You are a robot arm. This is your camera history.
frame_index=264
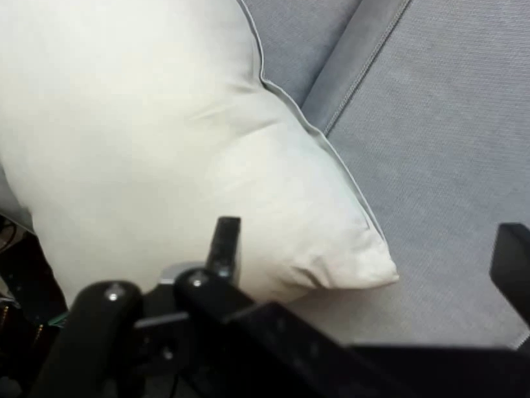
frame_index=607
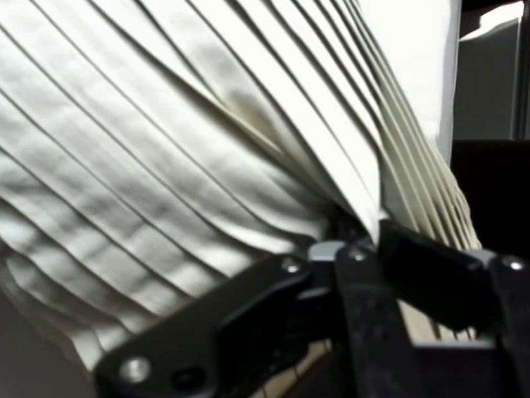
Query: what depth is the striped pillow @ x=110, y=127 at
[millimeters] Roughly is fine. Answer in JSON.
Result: {"answer_mm": 132}
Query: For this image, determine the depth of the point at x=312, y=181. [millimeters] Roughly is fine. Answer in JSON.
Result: {"answer_mm": 145}
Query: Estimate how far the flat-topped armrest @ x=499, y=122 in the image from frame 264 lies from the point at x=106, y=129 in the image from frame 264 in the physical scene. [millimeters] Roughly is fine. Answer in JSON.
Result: {"answer_mm": 266}
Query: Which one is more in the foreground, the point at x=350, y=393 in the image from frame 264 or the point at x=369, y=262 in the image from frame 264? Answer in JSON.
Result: {"answer": "point at x=350, y=393 in the image from frame 264"}
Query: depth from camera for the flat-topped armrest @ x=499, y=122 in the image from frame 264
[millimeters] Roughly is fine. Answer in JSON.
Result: {"answer_mm": 329}
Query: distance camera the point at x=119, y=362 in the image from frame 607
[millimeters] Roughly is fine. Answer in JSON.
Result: {"answer_mm": 88}
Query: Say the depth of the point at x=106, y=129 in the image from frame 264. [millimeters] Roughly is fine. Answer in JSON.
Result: {"answer_mm": 301}
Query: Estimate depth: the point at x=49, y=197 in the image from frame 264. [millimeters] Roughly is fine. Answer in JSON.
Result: {"answer_mm": 328}
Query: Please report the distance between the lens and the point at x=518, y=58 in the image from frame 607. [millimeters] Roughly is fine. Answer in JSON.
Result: {"answer_mm": 1395}
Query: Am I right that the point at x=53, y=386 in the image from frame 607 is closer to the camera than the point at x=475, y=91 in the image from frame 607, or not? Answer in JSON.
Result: {"answer": true}
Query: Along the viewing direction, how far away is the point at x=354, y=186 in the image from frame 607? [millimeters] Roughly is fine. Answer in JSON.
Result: {"answer_mm": 148}
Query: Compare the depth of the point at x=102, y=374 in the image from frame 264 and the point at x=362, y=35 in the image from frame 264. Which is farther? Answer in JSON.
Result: {"answer": "point at x=362, y=35 in the image from frame 264"}
